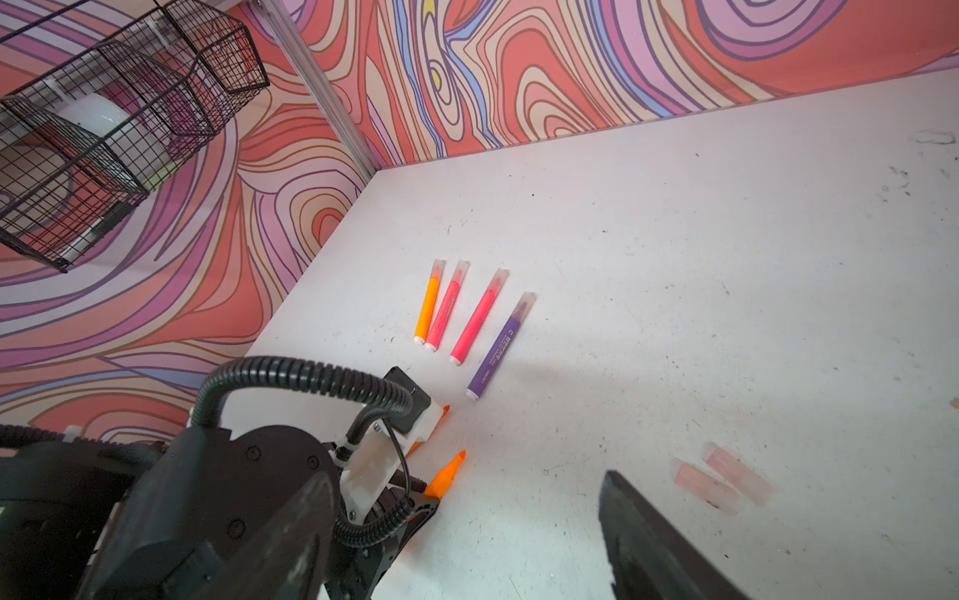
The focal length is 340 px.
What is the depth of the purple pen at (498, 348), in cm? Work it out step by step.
Actual size ≈ 14.1 cm
Endpoints: (470, 397), (532, 293)
Size in pixels = √((532 − 470)² + (397 − 293)²) = 121 px
Distance = focal length × actual size ÷ size in pixels = 340 × 14.1 ÷ 121 = 39.6 cm
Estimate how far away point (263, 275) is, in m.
0.673
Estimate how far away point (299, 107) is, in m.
0.712
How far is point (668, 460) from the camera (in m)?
0.269
